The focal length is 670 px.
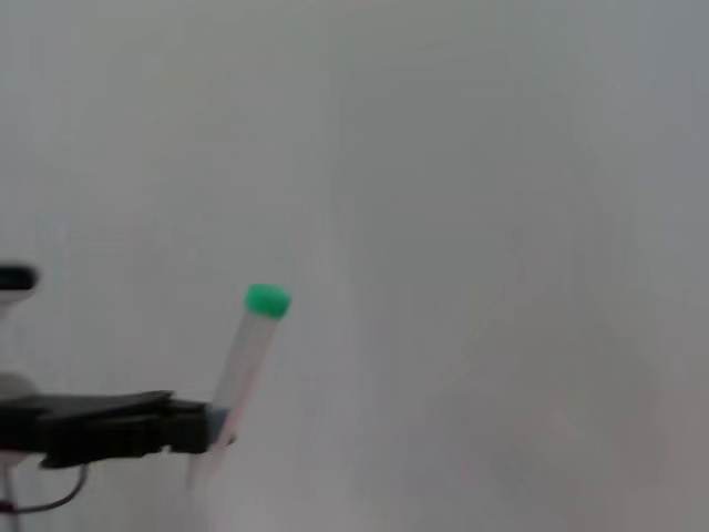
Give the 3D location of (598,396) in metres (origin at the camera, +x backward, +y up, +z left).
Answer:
(-0.442, -0.084, -0.155)

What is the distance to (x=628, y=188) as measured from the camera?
0.419m

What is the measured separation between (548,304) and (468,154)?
112 mm

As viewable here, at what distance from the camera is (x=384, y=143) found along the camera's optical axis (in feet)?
1.503

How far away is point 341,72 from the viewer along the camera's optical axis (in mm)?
456

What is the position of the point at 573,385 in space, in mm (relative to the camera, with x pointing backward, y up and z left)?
(-445, -78, -139)

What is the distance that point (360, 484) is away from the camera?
0.500m

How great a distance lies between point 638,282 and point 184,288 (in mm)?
325

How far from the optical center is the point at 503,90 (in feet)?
1.424

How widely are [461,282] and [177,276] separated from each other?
8.59 inches

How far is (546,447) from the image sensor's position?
455 millimetres

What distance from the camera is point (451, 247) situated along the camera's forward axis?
46.0cm

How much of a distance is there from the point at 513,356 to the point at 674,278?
4.36 inches

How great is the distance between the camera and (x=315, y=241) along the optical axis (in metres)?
0.483

